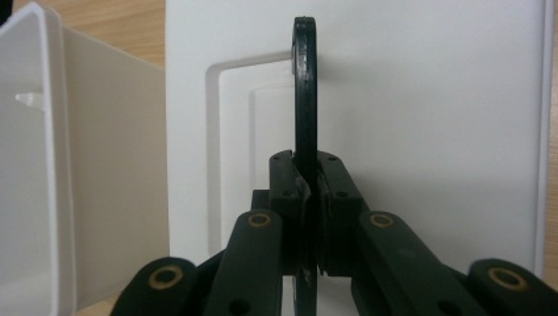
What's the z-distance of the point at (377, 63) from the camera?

17cm

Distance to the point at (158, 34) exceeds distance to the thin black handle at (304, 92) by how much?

24cm

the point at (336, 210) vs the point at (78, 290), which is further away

the point at (78, 290)

